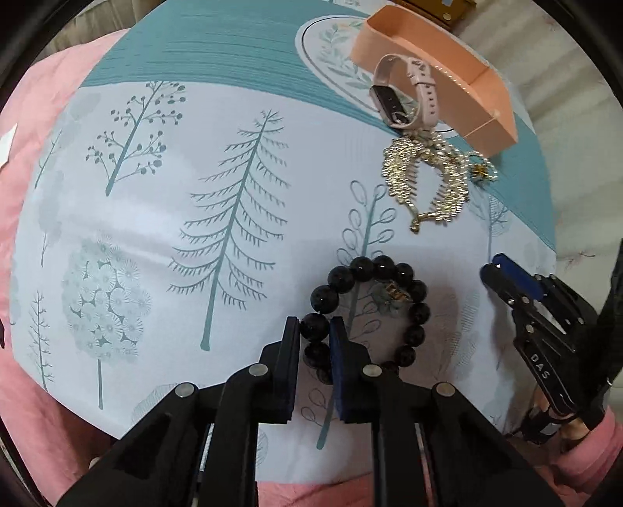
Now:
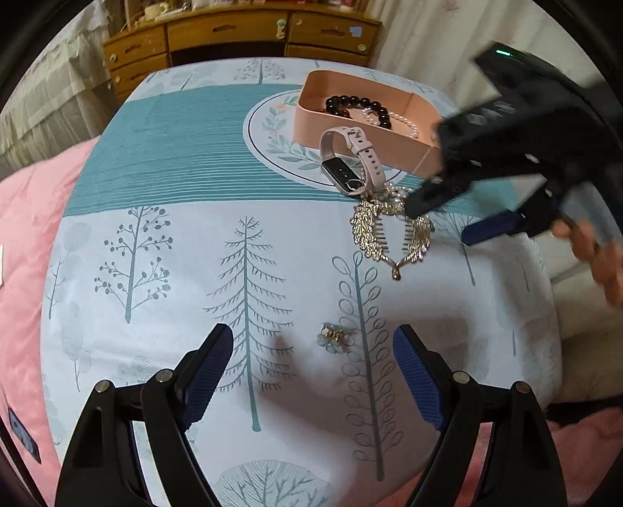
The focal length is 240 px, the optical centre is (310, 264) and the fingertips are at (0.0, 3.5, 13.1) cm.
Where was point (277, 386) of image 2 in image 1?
[242, 304]
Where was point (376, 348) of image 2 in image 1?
[366, 298]
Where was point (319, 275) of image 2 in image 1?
[331, 194]
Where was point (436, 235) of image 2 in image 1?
[468, 207]
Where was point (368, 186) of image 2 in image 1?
[415, 124]
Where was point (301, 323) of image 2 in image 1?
[293, 239]
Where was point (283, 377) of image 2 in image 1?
[252, 295]
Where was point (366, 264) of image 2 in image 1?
[387, 201]
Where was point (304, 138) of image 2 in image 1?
[361, 57]
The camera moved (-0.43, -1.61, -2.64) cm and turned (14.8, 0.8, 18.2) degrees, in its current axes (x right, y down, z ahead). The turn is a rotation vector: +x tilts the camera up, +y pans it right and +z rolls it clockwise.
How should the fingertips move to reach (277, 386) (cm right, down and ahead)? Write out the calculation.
Same point in image 1: (242, 304)
Lens distortion: too large to triangulate
Depth by eye ≈ 14.8 cm
Right of the camera ≈ -2.3 cm
Down from the camera ≈ 8.3 cm
Offset = (right, down, depth) − fingertips = (-2.3, 8.3, 14.8) − (0.0, 3.5, 13.1) = (-2.3, 4.8, 1.7) cm
Between the fingers? no
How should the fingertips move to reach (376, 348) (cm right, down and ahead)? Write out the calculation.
Same point in image 1: (366, 298)
Lens distortion: small
With the camera's turn undone = (366, 298) rotated by (-14.8, -0.8, -18.2) degrees = (384, 343)
Disparity in x = 384 − 376 = 8 px, too small to triangulate
Depth by eye ≈ 16.7 cm
Right of the camera ≈ 4.9 cm
Down from the camera ≈ 6.2 cm
Offset = (right, down, depth) − fingertips = (4.9, 6.2, 16.7) − (0.0, 3.5, 13.1) = (4.9, 2.7, 3.6) cm
Between the fingers? no
